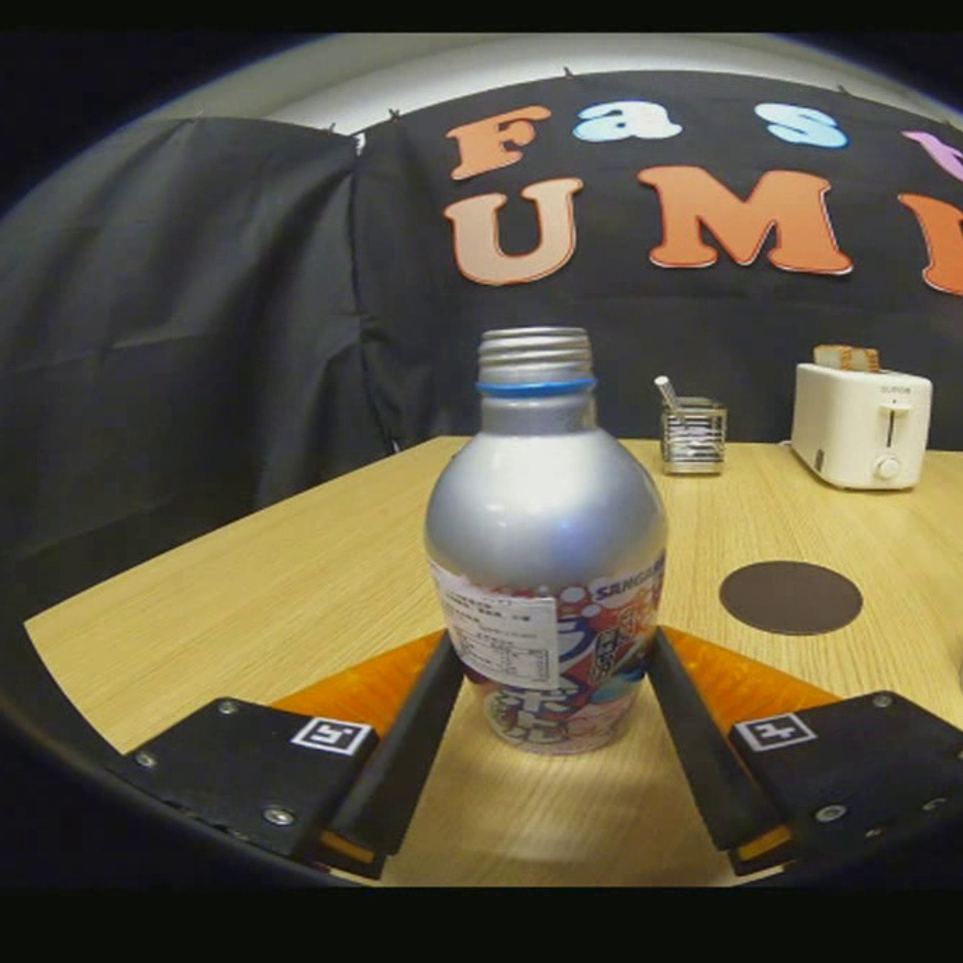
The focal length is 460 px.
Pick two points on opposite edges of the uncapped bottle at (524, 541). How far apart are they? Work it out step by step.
Actual span: about 6.3 cm
Opposite edges: (426, 541), (665, 541)
Span in pixels = 665 - 426 = 239 px
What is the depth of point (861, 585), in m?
0.25
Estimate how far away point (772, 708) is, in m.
0.09
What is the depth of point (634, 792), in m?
0.13
